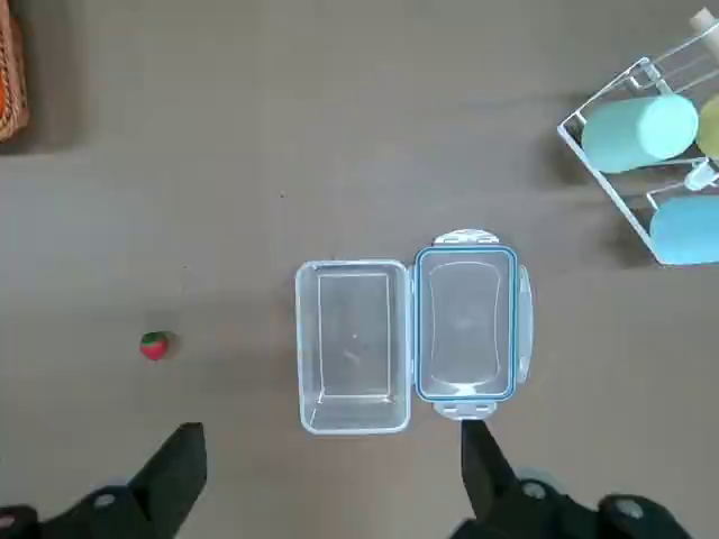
How much more forward travel do the fingers need to be level with the white plastic box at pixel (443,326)?
Answer:
40.4 cm
Operator check: the white plastic box left or right of TCP?
Answer:
right
